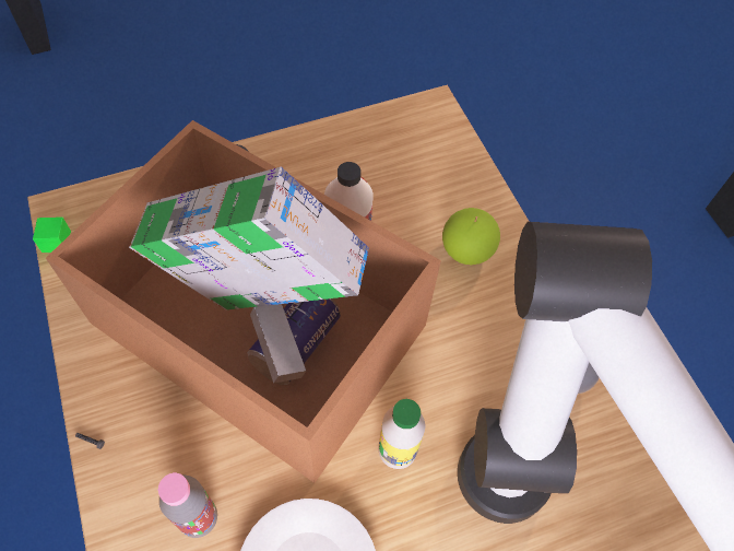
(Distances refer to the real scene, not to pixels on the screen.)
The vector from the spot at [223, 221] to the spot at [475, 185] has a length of 50.5 cm.
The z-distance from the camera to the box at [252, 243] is 71.3 cm.
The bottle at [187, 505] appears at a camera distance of 71.7 cm.
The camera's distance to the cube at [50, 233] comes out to 97.4 cm.
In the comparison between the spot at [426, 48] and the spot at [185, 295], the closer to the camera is the spot at [185, 295].
